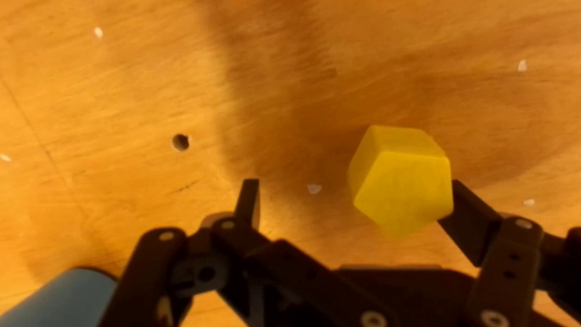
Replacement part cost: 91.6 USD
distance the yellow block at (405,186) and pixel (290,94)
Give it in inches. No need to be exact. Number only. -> 3
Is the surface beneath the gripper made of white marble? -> No, the surface appears to be wood rather than white marble.
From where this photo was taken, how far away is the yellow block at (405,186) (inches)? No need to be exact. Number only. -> 5
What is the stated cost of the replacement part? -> 91.6 USD
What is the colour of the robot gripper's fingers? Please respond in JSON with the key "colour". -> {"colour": "black"}
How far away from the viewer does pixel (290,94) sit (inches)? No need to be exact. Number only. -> 6
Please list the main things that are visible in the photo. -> Yellow block, black gripper, wooden surface, blue-grey object
